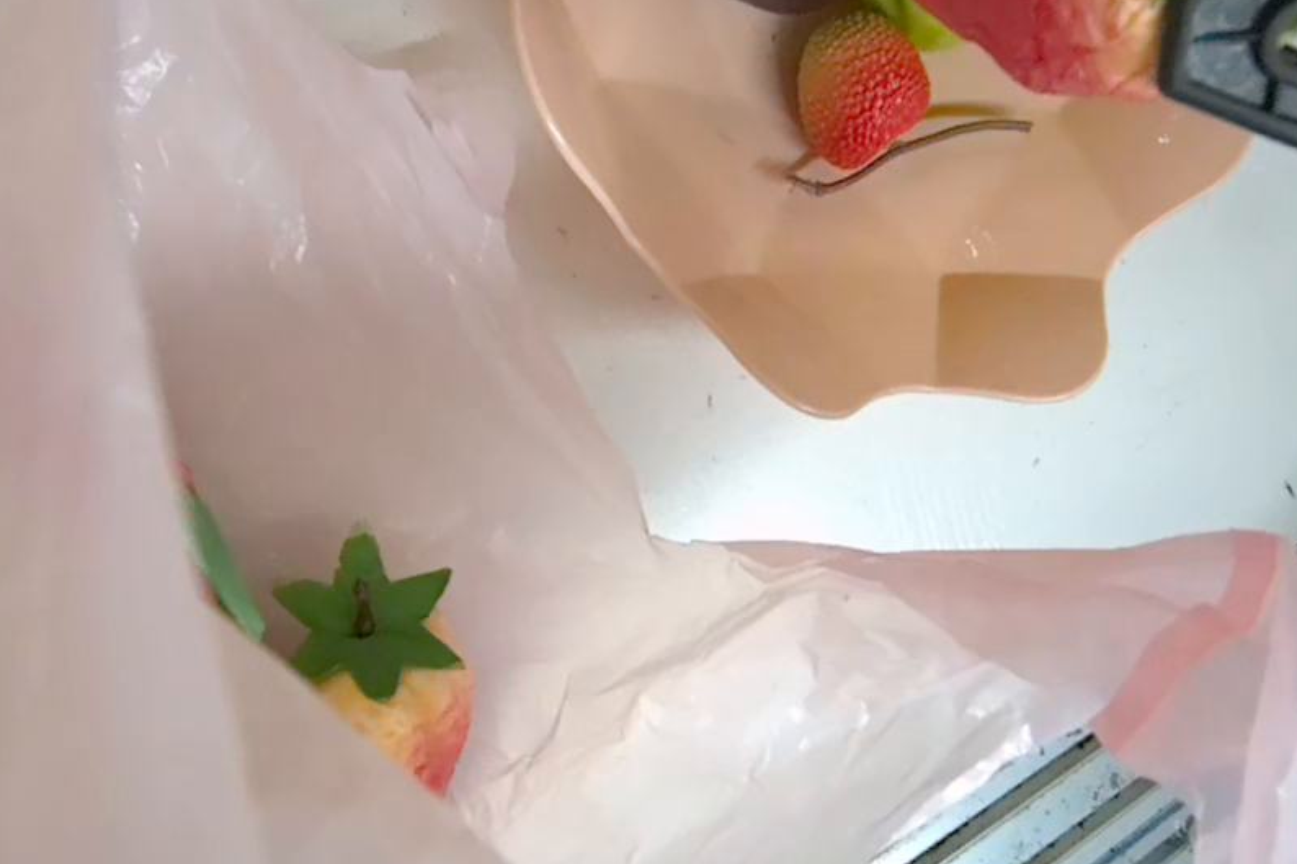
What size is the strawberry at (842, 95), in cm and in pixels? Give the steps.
Physical size ≈ 3.9 cm
Opposite edges: (802, 128), (910, 42)
Size in pixels = sqrt((910 - 802)^2 + (128 - 42)^2) = 138 px
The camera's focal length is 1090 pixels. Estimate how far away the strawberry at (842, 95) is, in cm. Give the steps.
Distance from the camera = focal length * physical size / size in pixels = 1090 * 3.9 / 138 = 30.8 cm
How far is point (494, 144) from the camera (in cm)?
29.9
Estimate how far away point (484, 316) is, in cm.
30.4
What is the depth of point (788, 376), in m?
0.30
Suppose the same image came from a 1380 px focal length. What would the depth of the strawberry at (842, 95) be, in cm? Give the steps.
Distance from the camera = focal length * physical size / size in pixels = 1380 * 3.9 / 138 = 39.0 cm
